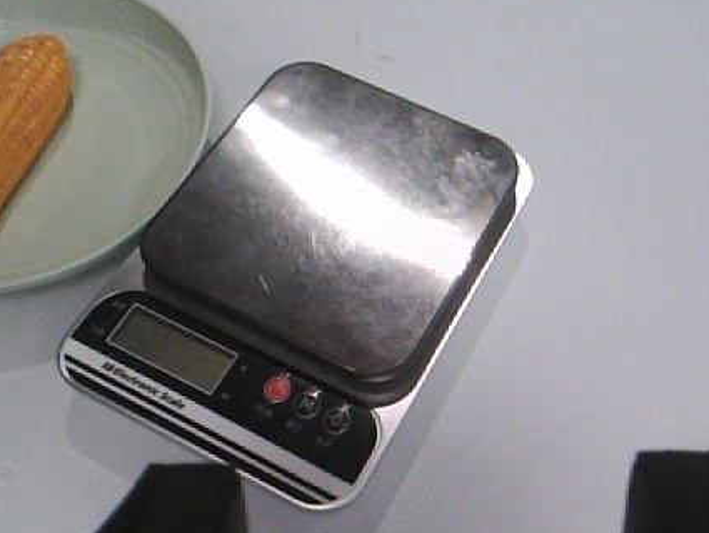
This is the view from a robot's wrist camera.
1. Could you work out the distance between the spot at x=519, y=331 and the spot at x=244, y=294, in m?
0.13
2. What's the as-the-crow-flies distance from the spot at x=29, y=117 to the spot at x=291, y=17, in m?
0.17
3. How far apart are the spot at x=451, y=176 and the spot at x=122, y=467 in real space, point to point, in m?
0.20
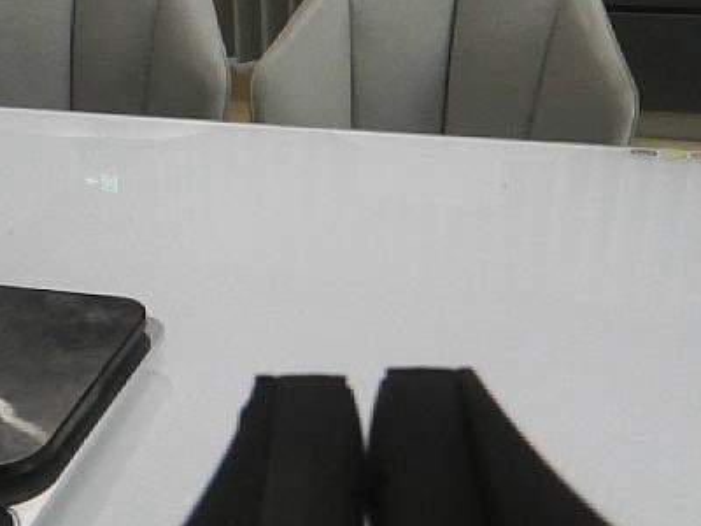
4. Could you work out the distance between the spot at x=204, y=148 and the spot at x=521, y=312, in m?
0.41
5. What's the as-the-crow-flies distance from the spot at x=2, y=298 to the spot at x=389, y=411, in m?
0.42
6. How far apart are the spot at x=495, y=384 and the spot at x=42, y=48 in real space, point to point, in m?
0.97
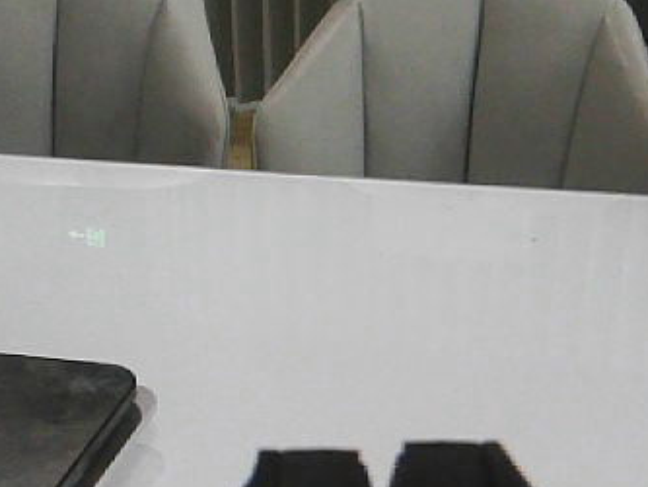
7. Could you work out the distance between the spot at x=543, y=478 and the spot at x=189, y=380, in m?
0.21
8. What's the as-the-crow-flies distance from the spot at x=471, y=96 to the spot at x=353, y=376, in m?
0.70
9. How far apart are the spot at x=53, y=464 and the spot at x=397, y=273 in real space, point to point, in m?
0.35
